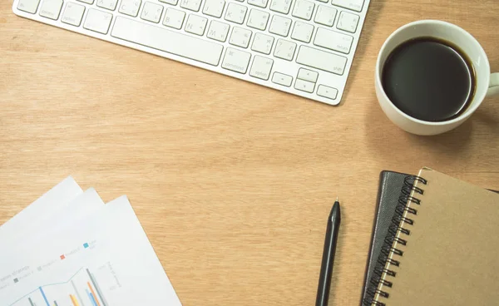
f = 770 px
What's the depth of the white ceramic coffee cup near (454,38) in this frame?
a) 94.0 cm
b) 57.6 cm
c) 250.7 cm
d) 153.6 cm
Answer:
b
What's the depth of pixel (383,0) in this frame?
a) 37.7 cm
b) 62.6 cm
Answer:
b
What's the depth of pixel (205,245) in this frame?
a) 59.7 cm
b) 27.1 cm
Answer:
a
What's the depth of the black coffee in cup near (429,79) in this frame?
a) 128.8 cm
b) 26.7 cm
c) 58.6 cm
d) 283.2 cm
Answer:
c
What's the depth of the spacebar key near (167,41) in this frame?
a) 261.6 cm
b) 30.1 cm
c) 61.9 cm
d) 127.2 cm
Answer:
c
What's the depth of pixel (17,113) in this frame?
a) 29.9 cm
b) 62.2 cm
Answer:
b
